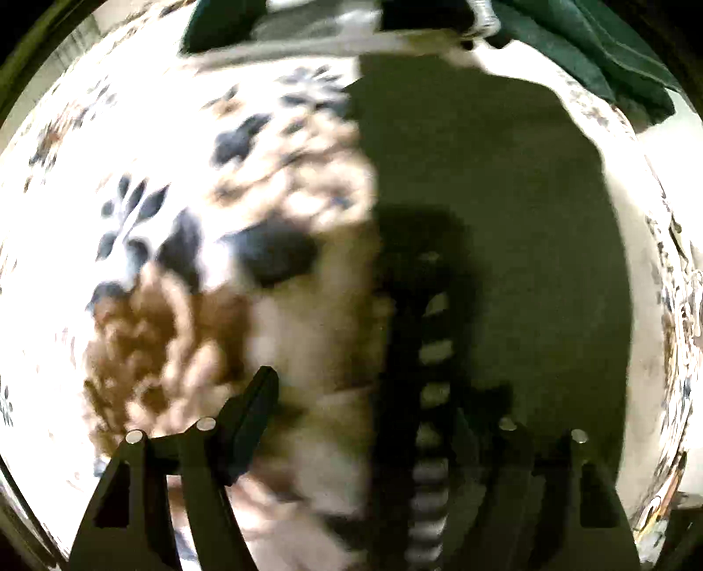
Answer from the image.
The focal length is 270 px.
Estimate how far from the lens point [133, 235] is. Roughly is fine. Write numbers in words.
twelve centimetres
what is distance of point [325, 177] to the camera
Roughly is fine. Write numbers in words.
fifteen centimetres
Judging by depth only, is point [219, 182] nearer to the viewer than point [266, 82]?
yep
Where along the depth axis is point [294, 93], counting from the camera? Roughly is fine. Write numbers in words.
sixteen centimetres
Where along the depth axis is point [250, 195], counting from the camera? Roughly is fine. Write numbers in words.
fourteen centimetres
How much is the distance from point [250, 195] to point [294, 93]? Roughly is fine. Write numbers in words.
ten centimetres
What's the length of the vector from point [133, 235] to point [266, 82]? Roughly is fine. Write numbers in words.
sixteen centimetres
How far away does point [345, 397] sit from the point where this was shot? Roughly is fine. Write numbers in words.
twelve centimetres
